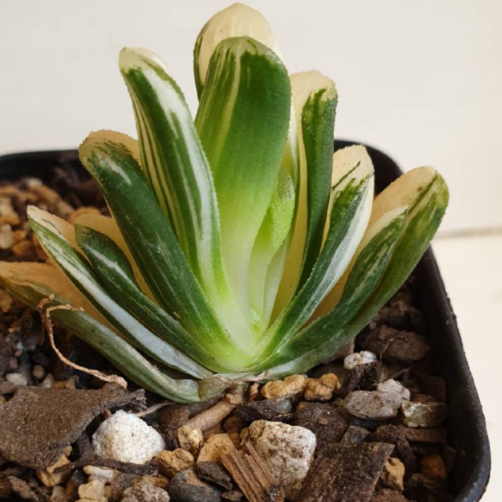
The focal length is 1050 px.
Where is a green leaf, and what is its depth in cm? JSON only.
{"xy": [243, 144], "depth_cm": 13.3}
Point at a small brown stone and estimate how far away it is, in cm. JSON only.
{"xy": [396, 345], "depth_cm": 15.6}
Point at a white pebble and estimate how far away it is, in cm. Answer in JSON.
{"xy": [126, 439], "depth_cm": 14.0}
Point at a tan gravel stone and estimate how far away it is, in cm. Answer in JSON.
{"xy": [285, 387], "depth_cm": 14.8}
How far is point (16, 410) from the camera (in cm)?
14.1
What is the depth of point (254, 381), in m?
0.149
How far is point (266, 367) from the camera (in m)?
0.148
